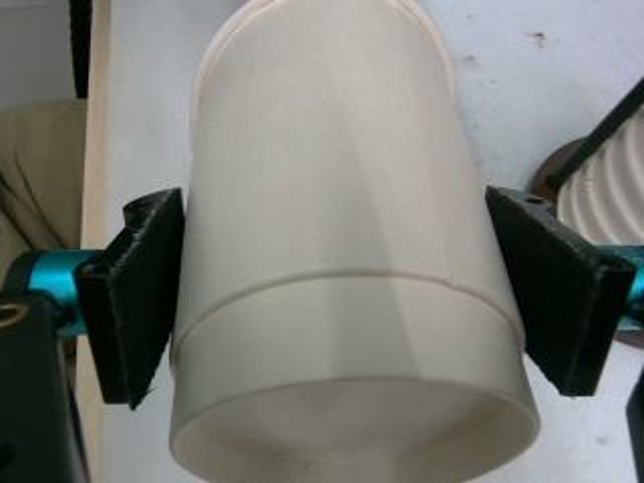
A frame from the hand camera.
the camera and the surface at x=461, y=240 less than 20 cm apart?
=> Yes.
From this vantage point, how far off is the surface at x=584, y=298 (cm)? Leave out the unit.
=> 7.5
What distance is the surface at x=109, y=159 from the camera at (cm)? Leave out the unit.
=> 22.2
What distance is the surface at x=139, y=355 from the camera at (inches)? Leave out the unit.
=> 3.2
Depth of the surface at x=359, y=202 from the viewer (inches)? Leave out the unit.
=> 2.9
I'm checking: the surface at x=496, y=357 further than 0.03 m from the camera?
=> Yes.
